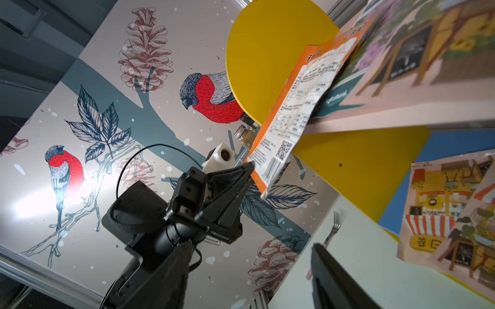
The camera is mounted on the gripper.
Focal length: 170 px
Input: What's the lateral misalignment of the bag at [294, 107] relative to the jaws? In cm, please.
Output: right by 4.7 centimeters
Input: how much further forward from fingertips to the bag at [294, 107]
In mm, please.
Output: 123 millimeters
